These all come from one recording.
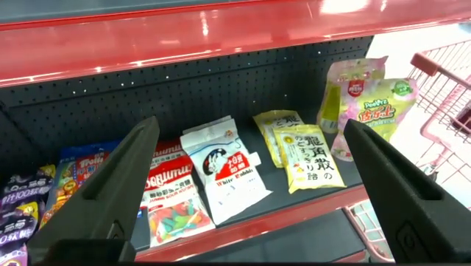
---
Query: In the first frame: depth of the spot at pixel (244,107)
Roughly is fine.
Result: The distance from the camera to the spot at pixel (244,107) is 0.68 m.
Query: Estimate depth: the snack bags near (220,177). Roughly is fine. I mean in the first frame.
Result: In camera coordinates, the snack bags near (220,177) have a depth of 0.53 m.
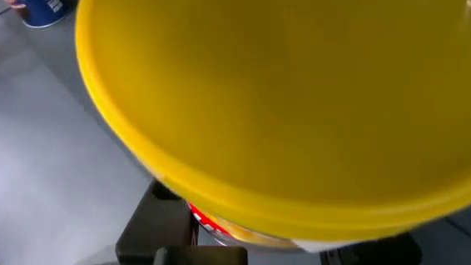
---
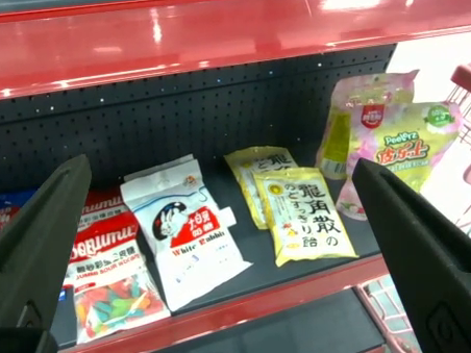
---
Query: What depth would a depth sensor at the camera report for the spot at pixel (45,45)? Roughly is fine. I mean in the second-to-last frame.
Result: Relative to the camera, the spot at pixel (45,45) sits at a depth of 0.35 m.
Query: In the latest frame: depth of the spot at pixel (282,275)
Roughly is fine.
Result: The camera depth at the spot at pixel (282,275) is 0.53 m.
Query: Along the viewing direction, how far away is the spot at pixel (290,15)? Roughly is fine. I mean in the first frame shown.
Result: From the lens, the spot at pixel (290,15) is about 0.21 m away.
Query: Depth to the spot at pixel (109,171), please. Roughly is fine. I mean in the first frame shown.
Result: The distance from the camera to the spot at pixel (109,171) is 0.09 m.
